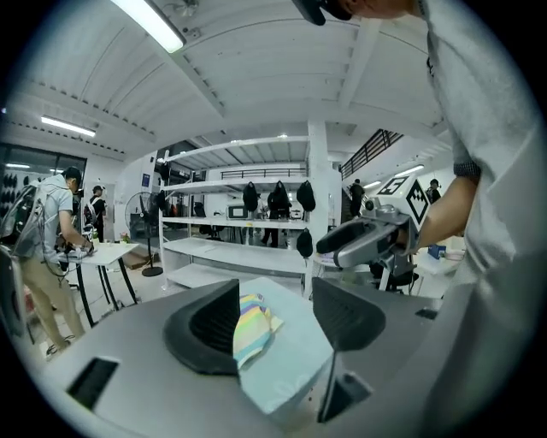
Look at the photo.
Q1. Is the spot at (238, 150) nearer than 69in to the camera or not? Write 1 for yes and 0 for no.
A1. 1

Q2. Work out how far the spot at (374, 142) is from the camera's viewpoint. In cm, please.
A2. 327.4cm

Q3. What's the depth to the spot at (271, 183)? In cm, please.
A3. 119.2cm

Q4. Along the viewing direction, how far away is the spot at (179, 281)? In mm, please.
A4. 1419mm

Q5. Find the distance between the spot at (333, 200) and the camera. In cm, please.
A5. 330.8cm

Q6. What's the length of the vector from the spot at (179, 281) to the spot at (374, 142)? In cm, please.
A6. 606.9cm

